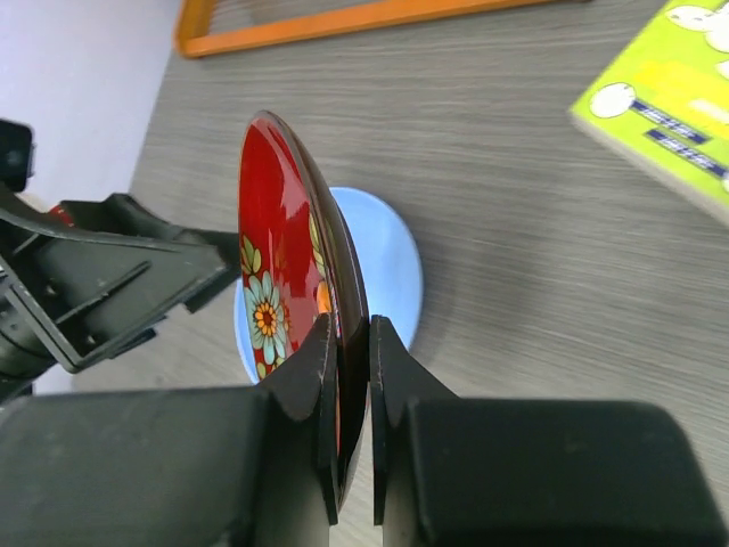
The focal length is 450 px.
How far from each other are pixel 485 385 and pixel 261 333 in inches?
6.69

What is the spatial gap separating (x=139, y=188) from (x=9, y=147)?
384 mm

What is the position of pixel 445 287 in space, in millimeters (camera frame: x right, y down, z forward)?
(62, 12, 350)

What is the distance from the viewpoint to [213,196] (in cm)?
52.7

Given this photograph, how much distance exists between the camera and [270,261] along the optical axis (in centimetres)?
21.9

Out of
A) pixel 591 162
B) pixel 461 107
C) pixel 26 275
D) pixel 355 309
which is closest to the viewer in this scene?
pixel 355 309

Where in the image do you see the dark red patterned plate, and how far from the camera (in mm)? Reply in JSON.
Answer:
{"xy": [279, 228], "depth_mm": 200}

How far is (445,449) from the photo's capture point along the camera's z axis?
0.116 feet

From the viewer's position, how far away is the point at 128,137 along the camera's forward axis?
0.632m

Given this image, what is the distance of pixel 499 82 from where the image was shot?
352mm

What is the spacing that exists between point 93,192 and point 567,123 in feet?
1.977

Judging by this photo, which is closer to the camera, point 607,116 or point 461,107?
point 607,116

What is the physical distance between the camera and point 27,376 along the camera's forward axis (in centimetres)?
26.2

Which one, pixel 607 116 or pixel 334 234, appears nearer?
pixel 334 234

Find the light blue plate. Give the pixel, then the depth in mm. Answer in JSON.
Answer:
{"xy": [387, 256], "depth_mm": 373}

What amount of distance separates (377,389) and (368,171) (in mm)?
339

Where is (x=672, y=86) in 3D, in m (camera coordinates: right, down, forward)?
(0.183, -0.111, 0.263)

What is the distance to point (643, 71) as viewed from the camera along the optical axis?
27.5 cm

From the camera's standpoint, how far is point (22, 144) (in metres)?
0.264
